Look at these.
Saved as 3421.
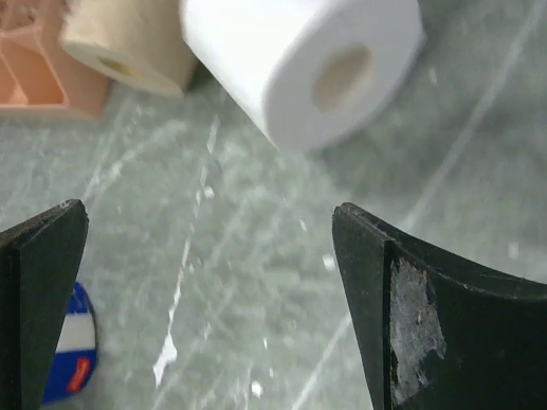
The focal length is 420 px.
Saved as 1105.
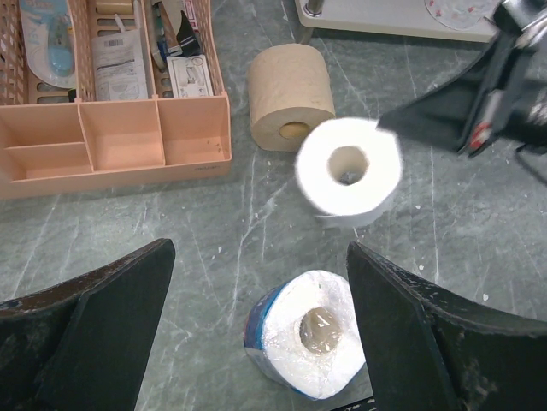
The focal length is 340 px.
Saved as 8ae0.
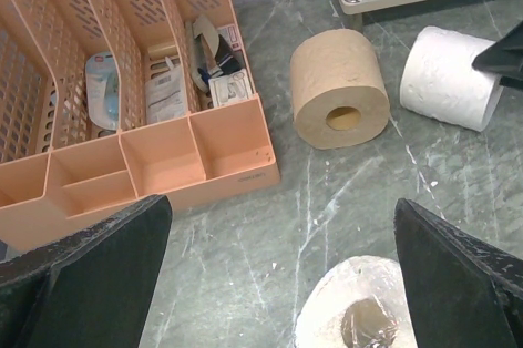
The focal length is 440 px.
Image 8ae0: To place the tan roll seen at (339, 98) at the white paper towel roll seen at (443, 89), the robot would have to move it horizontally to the right in the image.
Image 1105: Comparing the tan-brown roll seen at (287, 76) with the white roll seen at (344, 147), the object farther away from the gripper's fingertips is the tan-brown roll.
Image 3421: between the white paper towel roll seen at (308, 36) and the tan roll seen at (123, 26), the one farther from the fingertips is the tan roll.
